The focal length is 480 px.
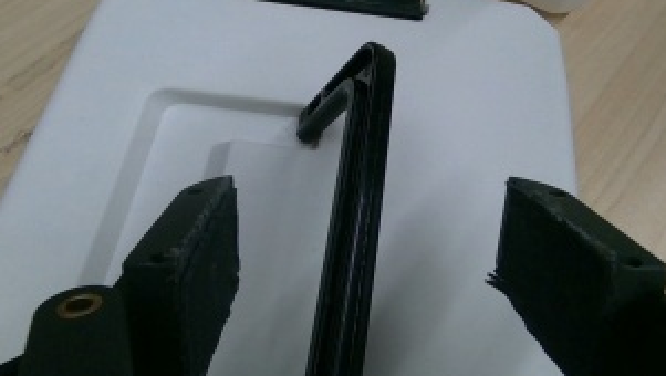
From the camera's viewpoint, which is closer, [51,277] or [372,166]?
[372,166]

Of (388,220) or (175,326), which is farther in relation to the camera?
(388,220)

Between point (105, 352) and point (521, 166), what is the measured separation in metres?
0.135

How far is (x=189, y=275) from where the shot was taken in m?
0.071

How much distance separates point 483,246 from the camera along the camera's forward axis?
146 millimetres

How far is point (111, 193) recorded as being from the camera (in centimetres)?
14.8

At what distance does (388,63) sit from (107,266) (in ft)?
0.330

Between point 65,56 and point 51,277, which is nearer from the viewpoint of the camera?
point 51,277

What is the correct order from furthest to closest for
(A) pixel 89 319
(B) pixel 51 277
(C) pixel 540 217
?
(B) pixel 51 277 > (C) pixel 540 217 > (A) pixel 89 319

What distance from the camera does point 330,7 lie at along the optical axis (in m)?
0.180

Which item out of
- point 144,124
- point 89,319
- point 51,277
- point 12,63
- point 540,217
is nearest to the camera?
point 89,319

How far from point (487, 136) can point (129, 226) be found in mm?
119

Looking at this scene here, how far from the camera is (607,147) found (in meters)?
0.187

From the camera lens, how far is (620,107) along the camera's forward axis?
7.67 inches

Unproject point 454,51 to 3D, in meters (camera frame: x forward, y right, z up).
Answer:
(0.174, 0.044, 0.049)

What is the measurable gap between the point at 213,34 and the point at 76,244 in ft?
0.282

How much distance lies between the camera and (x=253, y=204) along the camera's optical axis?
151mm

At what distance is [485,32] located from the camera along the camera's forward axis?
0.582 ft

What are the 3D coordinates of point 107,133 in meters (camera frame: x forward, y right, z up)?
(0.156, -0.074, 0.018)

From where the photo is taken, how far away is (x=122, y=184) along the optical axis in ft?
0.493

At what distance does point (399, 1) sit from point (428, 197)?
0.077m

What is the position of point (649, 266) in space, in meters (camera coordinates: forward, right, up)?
(0.069, 0.045, -0.011)

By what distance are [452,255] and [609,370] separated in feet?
0.238
